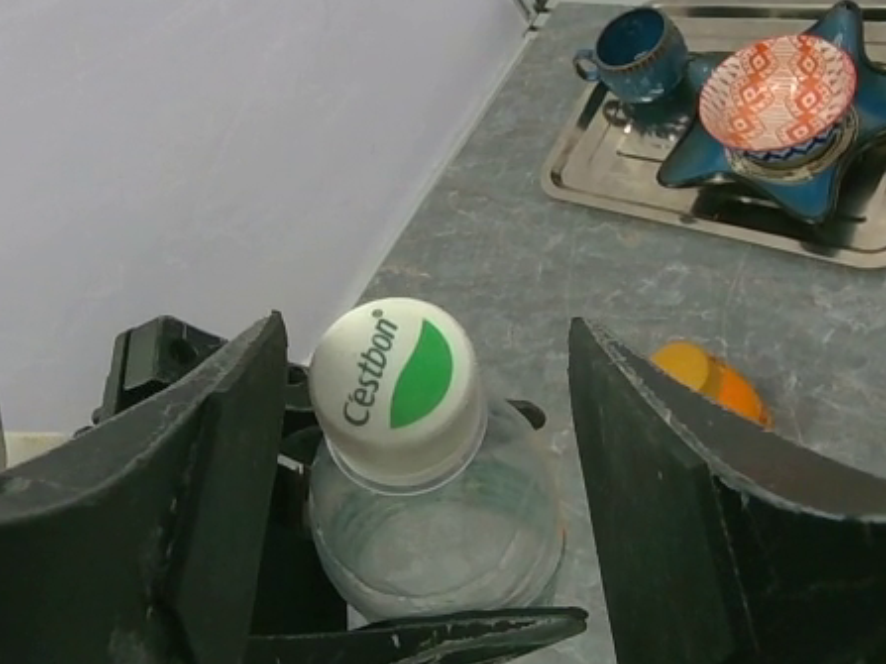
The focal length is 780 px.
If the camera image is displayed rotated a half-turn, which side, right or left, would the cap near (395, 395) be on relative to the orange bottle near (682, 359)? right
If the two were slid sideways, each keeping its distance from the camera, until they overlapped in the picture, which of the cap near (395, 395) or the orange bottle near (682, 359) would be on top? the cap
After giving the photo a quarter turn to the left, is the gripper above or below the orange bottle near (682, 359)? below
If a radar at the camera scanned the scene, which of the cap near (395, 395) or the orange bottle near (682, 359) would give the longer echo delay? the orange bottle
